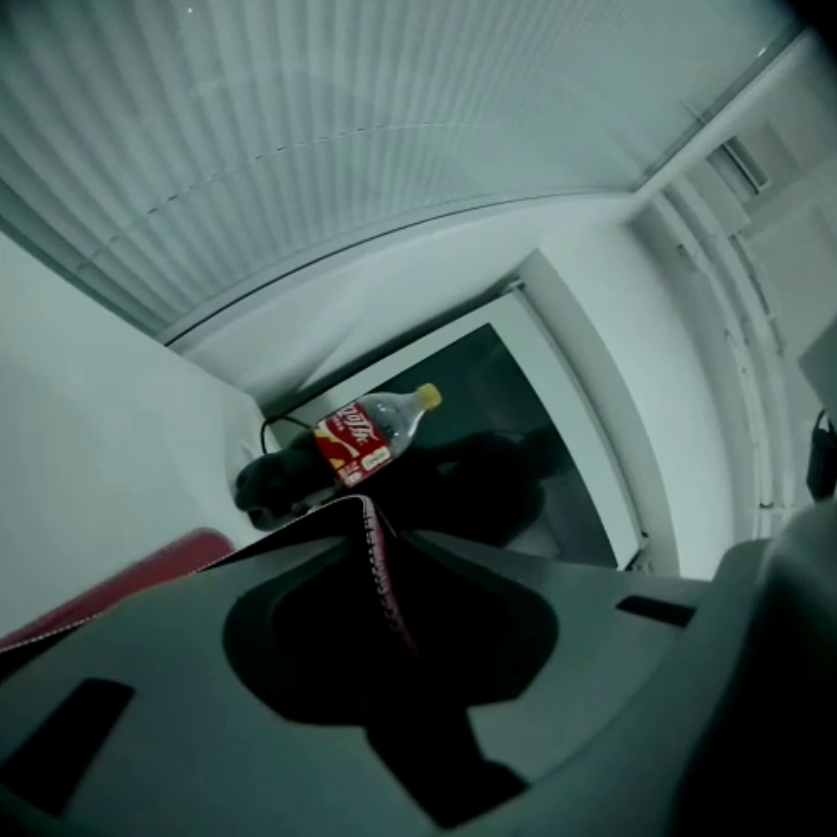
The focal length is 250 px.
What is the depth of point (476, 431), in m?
0.398
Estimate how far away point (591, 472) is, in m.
0.742
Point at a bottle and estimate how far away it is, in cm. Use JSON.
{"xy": [359, 439], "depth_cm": 24.0}
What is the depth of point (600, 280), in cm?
71.9
